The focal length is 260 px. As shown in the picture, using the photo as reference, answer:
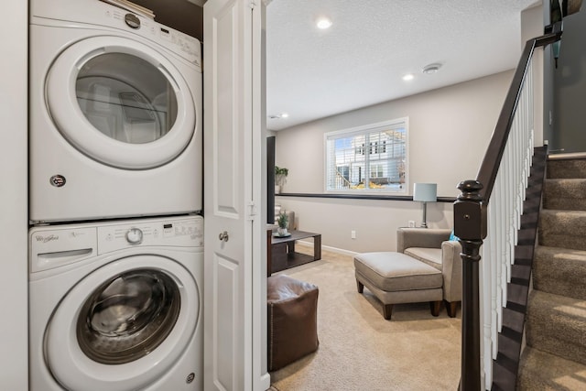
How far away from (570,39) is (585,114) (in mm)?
723

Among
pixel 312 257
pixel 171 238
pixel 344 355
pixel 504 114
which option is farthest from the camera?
pixel 312 257

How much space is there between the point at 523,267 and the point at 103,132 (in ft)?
6.79

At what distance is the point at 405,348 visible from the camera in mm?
1815

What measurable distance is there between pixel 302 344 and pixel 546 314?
4.09 feet

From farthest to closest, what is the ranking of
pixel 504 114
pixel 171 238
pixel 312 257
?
pixel 312 257
pixel 171 238
pixel 504 114

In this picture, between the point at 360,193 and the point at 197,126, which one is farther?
the point at 360,193

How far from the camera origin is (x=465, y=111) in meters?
3.09

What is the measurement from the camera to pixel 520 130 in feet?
4.83

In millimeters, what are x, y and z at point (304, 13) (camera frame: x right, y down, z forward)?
(82, -1311, 1904)

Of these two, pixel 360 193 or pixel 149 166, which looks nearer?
pixel 149 166

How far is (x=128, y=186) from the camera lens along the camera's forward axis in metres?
1.16

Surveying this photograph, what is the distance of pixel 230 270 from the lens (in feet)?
3.85

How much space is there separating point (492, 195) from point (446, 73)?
101 inches

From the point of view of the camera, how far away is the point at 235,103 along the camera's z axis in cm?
114

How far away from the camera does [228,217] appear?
1.19 meters

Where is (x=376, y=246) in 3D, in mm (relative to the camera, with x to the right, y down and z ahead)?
(1224, 749, 3869)

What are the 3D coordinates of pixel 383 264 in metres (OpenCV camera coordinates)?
(0.80, 0.61, 2.36)

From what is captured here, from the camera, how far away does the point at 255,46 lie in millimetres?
1131

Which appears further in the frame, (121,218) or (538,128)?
(538,128)

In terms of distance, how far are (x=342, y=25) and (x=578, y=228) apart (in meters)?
1.97

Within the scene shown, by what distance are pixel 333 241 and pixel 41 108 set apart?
13.2ft

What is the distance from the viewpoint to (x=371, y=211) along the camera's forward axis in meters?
3.96
